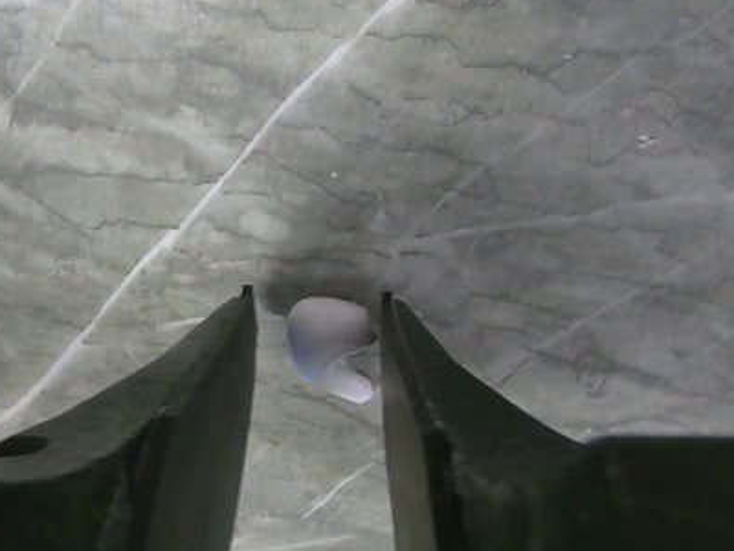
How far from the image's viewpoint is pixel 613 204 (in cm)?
13.6

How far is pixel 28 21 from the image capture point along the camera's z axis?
0.124 meters

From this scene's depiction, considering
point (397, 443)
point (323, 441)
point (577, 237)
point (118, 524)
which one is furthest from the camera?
point (323, 441)

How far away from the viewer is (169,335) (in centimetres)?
16.6

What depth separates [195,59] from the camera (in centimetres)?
12.6

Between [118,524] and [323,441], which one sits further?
[323,441]

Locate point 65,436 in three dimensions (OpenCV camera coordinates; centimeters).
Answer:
(-3.3, 1.7, 7.8)

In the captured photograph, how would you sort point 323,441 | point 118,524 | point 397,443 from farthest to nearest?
point 323,441, point 397,443, point 118,524

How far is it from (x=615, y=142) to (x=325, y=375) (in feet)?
0.249

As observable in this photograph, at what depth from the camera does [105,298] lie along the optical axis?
0.161 metres

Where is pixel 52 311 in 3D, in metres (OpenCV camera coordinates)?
(-0.073, 0.008, 0.165)

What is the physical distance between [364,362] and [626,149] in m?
0.070

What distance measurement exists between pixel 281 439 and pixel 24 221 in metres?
0.081

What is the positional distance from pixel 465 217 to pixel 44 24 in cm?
8.5

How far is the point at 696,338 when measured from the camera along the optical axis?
0.153 metres

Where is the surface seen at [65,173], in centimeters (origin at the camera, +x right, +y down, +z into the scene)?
(-6.1, -2.1, 14.3)

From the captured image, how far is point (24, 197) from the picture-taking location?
5.78 inches

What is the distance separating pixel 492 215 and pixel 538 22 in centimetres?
3.8

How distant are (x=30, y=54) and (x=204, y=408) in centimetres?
7.6

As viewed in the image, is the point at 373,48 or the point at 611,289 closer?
the point at 373,48

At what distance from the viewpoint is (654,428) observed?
0.555ft

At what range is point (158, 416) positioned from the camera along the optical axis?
3.37 inches
